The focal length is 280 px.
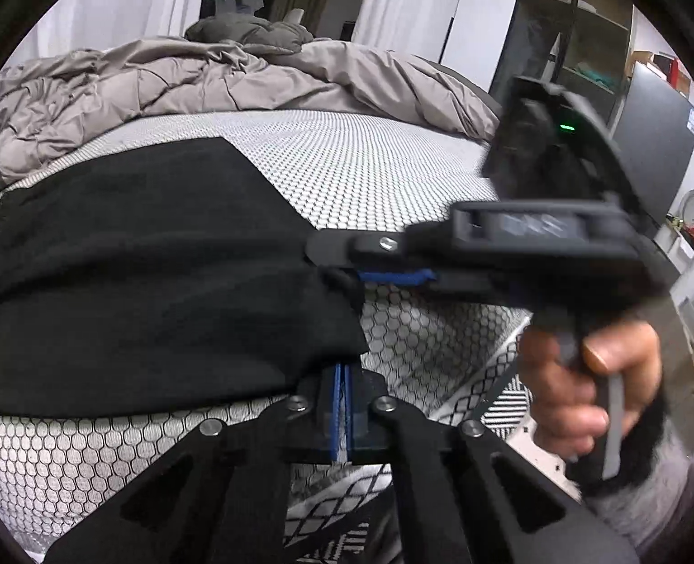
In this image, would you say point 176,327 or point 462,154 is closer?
point 176,327

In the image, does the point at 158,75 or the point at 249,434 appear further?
the point at 158,75

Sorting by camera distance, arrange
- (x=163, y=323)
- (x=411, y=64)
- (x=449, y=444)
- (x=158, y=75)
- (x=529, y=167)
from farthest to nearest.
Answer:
(x=411, y=64), (x=158, y=75), (x=163, y=323), (x=529, y=167), (x=449, y=444)

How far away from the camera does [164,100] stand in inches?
19.42

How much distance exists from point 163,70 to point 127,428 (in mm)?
842

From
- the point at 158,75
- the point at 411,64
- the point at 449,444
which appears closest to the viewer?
the point at 449,444

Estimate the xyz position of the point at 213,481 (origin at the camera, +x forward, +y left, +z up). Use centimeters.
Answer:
(5.2, 3.4, -5.1)

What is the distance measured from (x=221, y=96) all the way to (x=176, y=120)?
0.467 feet

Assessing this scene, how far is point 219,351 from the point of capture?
0.139 metres

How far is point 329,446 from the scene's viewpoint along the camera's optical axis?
0.069 m

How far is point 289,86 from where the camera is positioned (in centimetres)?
59.1

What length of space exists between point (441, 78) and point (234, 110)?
23.16 inches

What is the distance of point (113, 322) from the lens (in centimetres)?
12.3

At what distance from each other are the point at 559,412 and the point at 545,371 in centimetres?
2.3

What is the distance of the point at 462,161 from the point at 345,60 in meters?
0.430

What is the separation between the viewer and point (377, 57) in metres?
0.584

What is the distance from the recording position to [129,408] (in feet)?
0.334

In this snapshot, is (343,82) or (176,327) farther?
(343,82)

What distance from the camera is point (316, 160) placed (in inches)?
13.59

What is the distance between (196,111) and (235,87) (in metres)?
0.118

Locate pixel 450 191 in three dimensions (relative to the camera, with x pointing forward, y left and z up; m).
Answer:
(0.388, -0.157, 0.137)

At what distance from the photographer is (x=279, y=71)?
0.591 metres

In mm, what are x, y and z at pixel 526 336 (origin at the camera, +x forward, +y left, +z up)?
(110, -85, -26)
